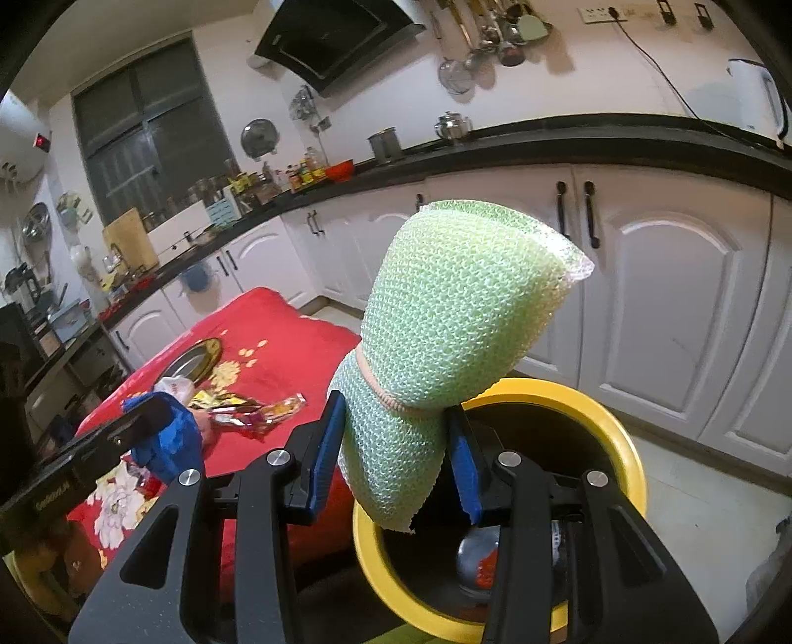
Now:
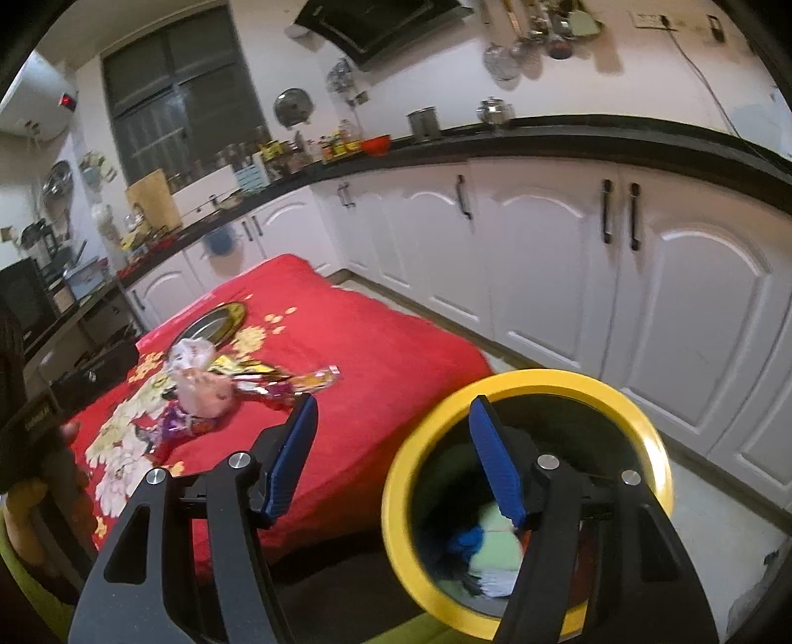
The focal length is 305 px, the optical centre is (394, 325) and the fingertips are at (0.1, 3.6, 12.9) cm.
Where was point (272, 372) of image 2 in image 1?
[245, 403]
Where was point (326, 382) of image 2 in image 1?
[293, 409]
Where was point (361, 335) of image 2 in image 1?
[328, 362]
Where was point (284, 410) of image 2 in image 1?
[256, 438]
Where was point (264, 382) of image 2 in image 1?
[238, 413]
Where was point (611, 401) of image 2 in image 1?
[578, 404]
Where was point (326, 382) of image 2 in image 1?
[294, 409]
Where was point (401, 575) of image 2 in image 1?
[379, 592]
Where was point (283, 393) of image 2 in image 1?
[255, 422]
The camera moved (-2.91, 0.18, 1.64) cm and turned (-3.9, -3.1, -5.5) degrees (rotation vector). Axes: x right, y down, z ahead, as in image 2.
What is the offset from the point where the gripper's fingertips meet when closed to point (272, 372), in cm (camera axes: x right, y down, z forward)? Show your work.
Same point in image 1: (245, 403)
Lens distortion: too large to triangulate
Depth by eye ≈ 33.1 cm
Right of the camera ≈ -14.2 cm
Down from the camera ≈ 5.5 cm
Offset = (right, down, depth) − fingertips = (-14.2, 5.5, 33.1) − (0.1, 3.6, 12.9) = (-14.3, 1.9, 20.2) cm
Between the fingers? no
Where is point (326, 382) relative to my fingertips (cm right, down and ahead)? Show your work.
Same point in image 1: (293, 409)
Lens distortion: too large to triangulate
Depth by eye ≈ 31.9 cm
Right of the camera ≈ -7.3 cm
Down from the camera ≈ 6.2 cm
Offset = (right, down, depth) − fingertips = (-7.3, 6.2, 31.9) − (0.1, 3.6, 12.9) = (-7.4, 2.6, 19.0) cm
Between the fingers? no
